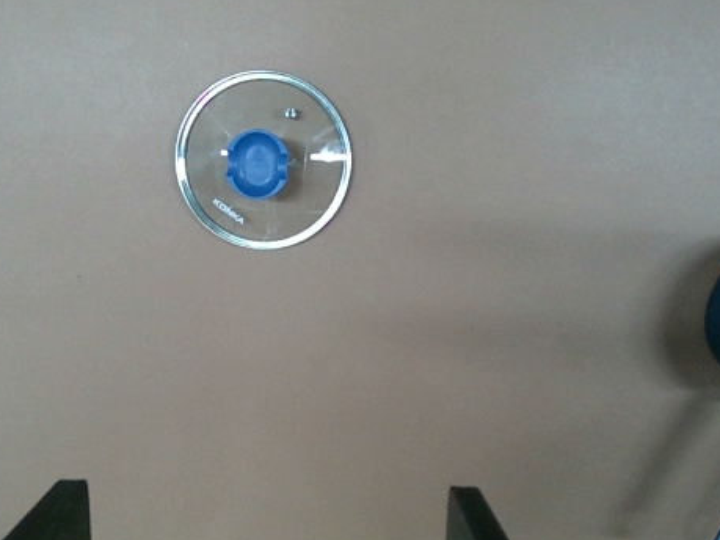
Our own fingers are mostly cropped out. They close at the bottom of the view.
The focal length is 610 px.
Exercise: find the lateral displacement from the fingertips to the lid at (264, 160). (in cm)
2.9 cm left to line up with the lid at (264, 160).
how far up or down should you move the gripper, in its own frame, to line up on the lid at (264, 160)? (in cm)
The up/down move of the end effector in its own frame that lines it up with the lid at (264, 160) is 14.4 cm up.
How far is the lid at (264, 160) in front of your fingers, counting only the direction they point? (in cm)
About 39.0 cm.
